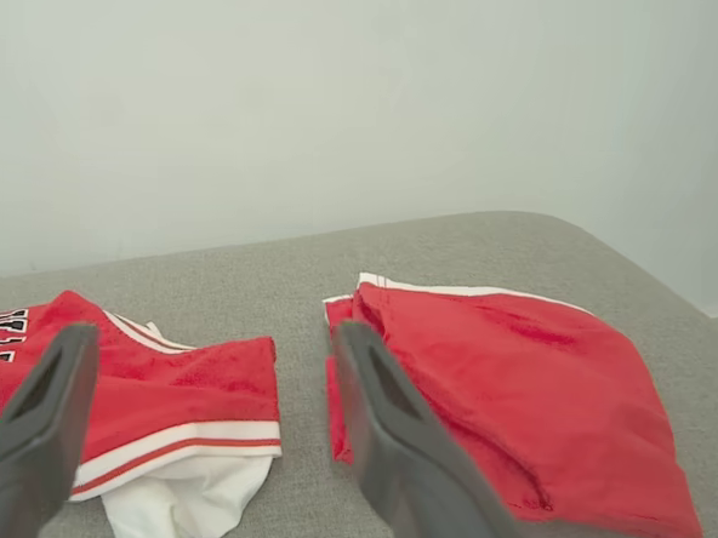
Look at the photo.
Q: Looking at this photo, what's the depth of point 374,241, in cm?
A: Approximately 52.4 cm
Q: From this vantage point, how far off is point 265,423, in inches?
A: Approximately 11.3 in
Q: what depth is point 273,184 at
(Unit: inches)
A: Approximately 25.9 in
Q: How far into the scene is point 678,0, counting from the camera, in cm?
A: Approximately 67.8 cm
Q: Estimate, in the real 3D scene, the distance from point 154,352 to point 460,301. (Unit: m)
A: Approximately 0.190 m
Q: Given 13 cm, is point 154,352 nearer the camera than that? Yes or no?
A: No
